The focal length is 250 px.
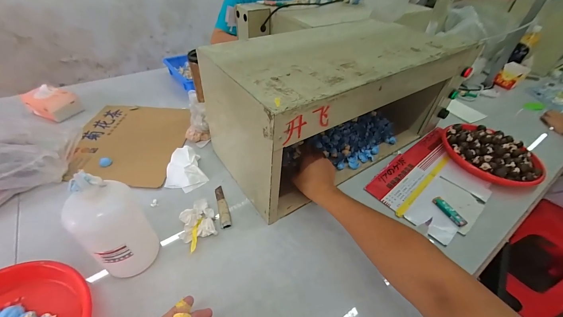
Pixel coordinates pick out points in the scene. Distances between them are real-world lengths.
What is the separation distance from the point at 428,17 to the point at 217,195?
37.93 inches

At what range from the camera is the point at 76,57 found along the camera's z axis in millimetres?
1677

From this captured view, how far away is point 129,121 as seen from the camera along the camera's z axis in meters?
0.768

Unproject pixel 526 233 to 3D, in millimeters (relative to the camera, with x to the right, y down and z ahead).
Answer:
(943, 290, 959)

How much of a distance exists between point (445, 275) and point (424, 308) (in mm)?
60

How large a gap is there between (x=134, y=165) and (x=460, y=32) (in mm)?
1317

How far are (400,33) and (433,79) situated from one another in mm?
147

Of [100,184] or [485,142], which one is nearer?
[100,184]

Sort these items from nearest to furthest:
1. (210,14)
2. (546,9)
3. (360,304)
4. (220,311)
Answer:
(220,311) → (360,304) → (546,9) → (210,14)

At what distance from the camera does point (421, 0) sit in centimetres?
117.1

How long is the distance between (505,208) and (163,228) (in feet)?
2.476

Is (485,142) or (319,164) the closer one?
(319,164)

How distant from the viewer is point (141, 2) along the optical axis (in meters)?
1.778

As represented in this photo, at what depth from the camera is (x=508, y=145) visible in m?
0.670

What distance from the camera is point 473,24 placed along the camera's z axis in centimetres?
102.9

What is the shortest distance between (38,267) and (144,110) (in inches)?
20.38

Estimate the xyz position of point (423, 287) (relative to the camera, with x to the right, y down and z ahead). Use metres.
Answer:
(0.198, 0.180, 0.348)

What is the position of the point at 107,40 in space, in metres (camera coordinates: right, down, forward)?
(-1.214, -0.822, 1.742)

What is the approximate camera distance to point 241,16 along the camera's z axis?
0.785 m

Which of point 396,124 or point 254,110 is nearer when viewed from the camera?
point 254,110

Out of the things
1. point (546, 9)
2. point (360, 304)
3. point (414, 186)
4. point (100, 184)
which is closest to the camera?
point (100, 184)

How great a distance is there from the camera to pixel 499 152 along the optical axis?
656 millimetres

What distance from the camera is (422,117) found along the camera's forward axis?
0.735m
